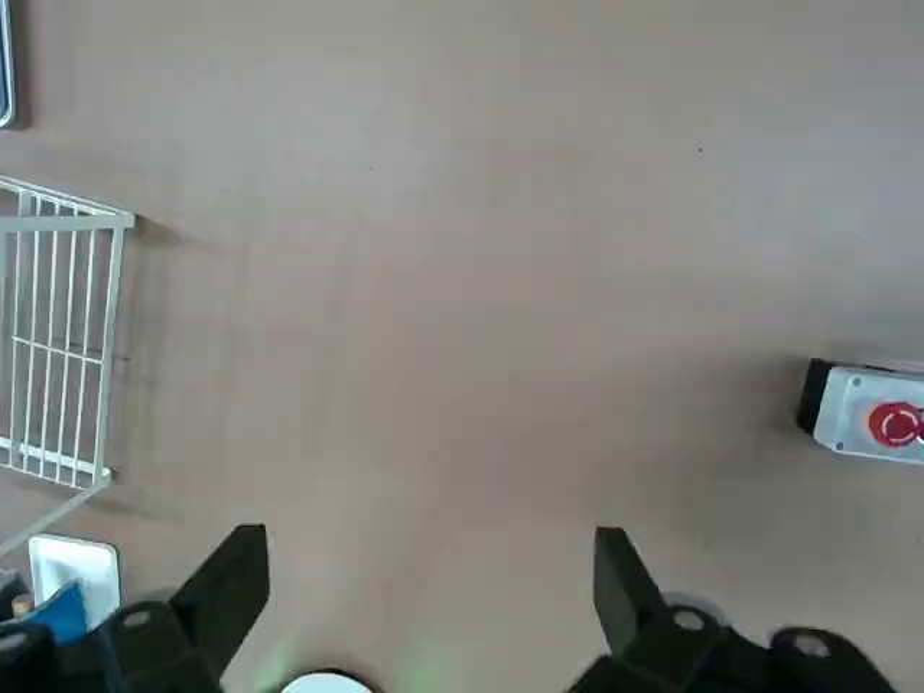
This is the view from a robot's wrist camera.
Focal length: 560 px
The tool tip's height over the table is forty-one centimetres.
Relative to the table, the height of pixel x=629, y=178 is zero centimetres.
